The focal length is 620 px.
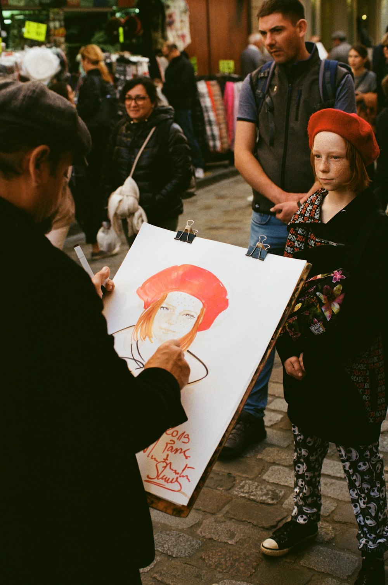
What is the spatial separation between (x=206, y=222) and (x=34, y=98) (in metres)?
7.29

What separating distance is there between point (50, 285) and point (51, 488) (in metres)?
0.44

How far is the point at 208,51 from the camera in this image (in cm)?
1266

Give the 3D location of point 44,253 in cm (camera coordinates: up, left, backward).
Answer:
(8, 29, -122)

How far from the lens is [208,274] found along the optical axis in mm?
1837

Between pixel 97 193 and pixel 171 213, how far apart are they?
271 centimetres

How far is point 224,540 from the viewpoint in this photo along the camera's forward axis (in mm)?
2602

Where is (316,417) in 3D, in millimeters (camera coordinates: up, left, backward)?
(-440, -431, -2184)

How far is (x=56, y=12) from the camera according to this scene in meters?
8.82

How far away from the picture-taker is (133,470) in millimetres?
1353

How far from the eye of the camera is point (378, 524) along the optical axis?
224 cm

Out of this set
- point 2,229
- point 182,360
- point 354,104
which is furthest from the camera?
point 354,104

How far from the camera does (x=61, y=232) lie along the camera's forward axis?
17.4 feet

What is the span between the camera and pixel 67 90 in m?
6.31

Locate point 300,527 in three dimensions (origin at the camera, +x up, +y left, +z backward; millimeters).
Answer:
(-942, -426, -2484)

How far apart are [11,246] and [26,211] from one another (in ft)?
0.33

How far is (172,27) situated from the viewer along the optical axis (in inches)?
436

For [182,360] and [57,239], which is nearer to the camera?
[182,360]

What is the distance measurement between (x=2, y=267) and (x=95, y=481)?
1.62 feet

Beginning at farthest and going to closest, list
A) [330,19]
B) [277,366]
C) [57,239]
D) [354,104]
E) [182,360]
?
1. [330,19]
2. [57,239]
3. [277,366]
4. [354,104]
5. [182,360]

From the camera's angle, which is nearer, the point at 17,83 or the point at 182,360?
the point at 17,83

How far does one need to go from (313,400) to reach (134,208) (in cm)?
264

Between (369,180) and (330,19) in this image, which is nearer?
(369,180)
